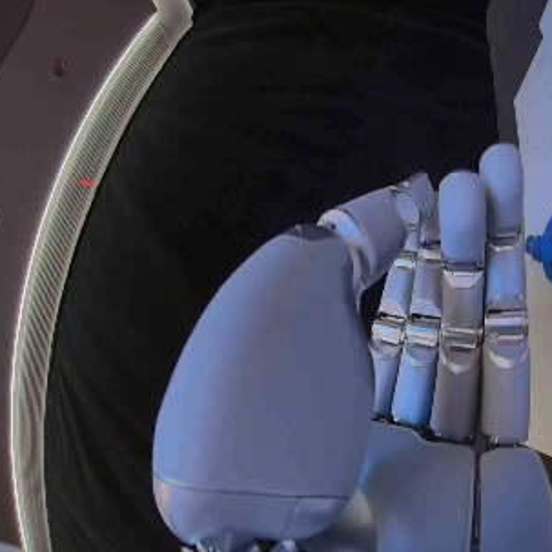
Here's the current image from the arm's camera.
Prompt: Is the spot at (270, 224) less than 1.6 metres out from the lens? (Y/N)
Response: Y

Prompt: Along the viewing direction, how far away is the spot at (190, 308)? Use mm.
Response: 799 millimetres, roughly.

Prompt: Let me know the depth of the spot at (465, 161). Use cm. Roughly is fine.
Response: 57 centimetres, roughly.

